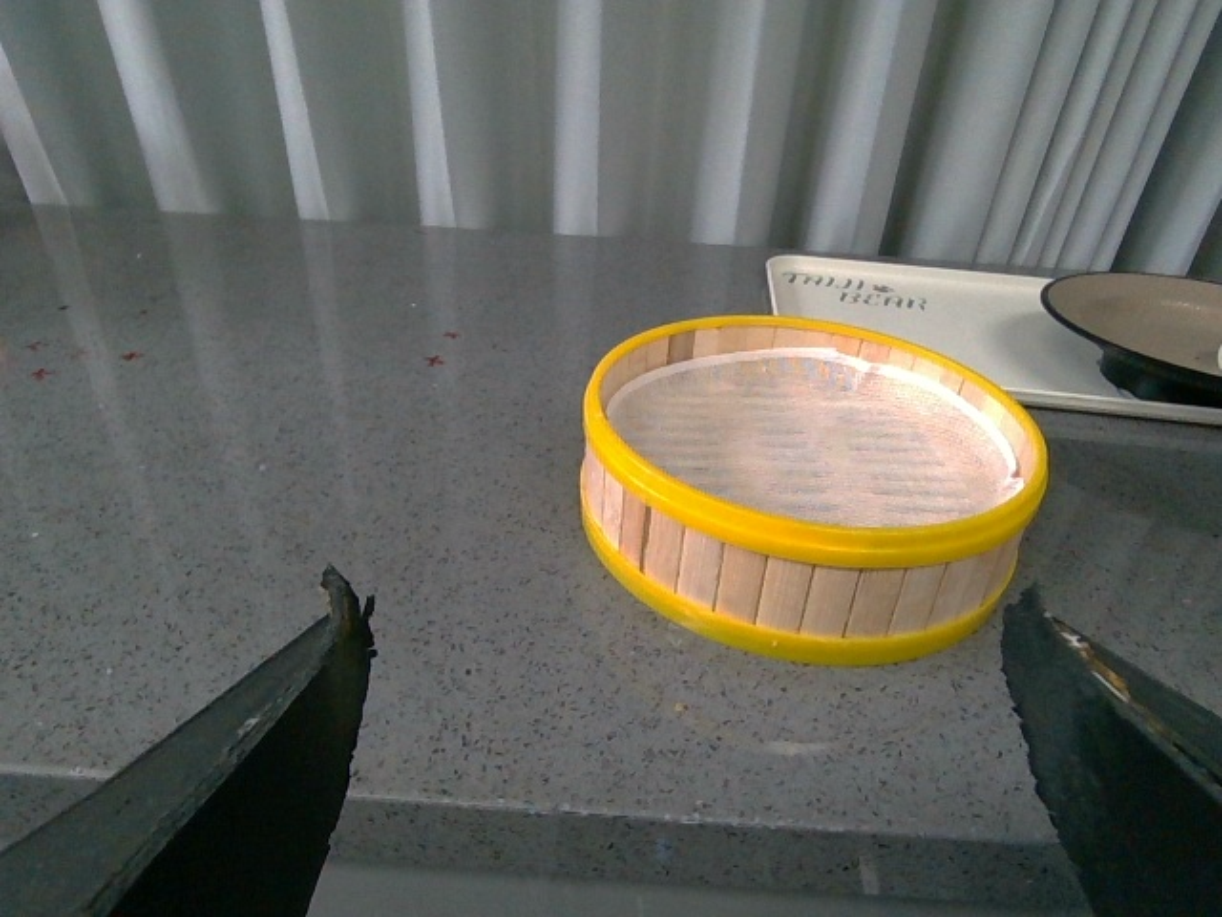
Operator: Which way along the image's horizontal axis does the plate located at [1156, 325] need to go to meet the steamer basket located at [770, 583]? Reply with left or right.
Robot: Left.
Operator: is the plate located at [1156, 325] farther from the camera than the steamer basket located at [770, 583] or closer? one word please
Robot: Farther.
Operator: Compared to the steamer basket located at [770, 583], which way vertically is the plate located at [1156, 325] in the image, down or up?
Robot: Up.
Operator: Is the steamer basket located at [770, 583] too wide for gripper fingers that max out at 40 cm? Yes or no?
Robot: No.
